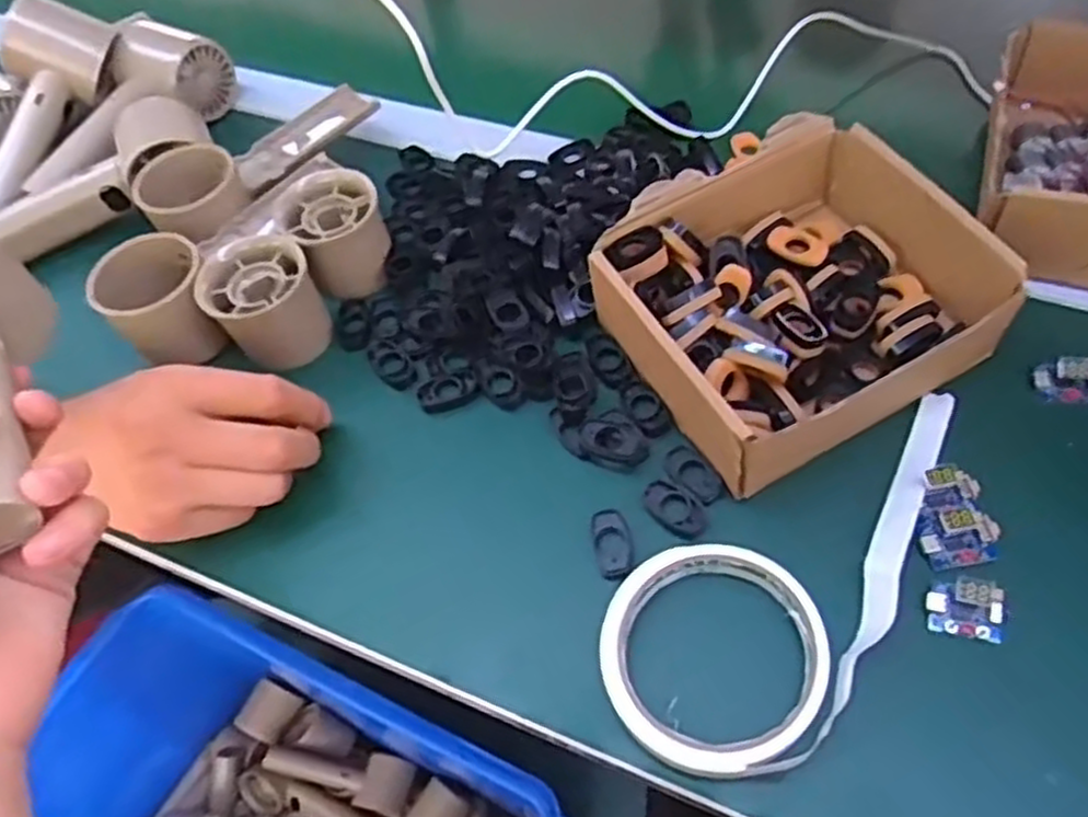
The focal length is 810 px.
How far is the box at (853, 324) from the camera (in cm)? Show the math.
Edge pixels: (647, 382), (956, 200)
Physical span ≈ 18.5 cm
Span in pixels = √((956 − 647)² + (382 − 200)²) = 359 px
Distance = focal length × physical span / span in pixels = 810 × 18.5 / 359 = 41.7 cm
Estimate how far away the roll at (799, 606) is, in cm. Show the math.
Edge pixels: (600, 639), (946, 435)
Physical span ≈ 17.8 cm
Span in pixels = √((946 − 600)² + (639 − 435)²) = 402 px
Distance = focal length × physical span / span in pixels = 810 × 17.8 / 402 = 35.9 cm
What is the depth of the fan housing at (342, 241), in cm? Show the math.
Edge pixels: (339, 167), (339, 299)
Physical span ≈ 7.7 cm
Span in pixels = 299 − 167 = 132 px
Distance = focal length × physical span / span in pixels = 810 × 7.7 / 132 = 47.2 cm
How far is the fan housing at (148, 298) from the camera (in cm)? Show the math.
Edge pixels: (88, 275), (228, 343)
Physical span ≈ 8.4 cm
Span in pixels = √((228 − 88)² + (343 − 275)²) = 156 px
Distance = focal length × physical span / span in pixels = 810 × 8.4 / 156 = 43.6 cm
